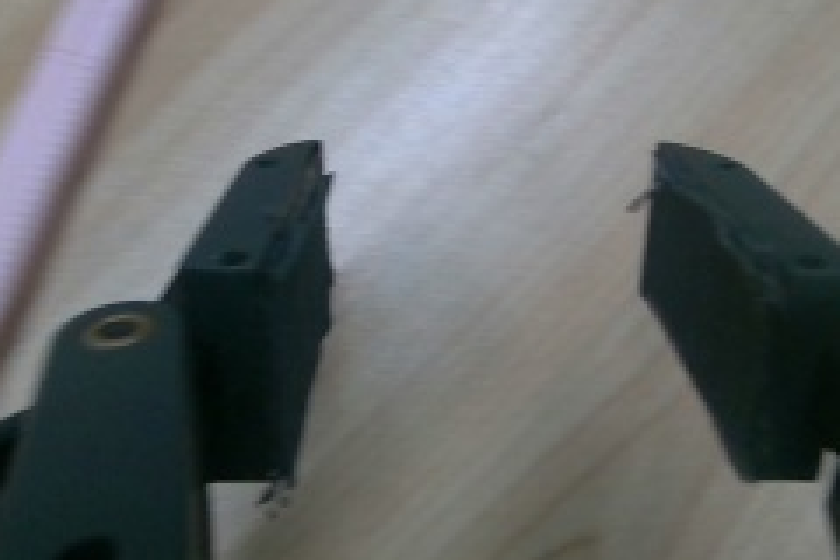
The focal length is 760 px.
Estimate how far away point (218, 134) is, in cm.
13.6
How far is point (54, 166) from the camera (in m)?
0.131
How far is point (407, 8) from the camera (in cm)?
14.8
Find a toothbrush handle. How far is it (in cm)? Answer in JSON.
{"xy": [75, 71], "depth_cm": 13.7}
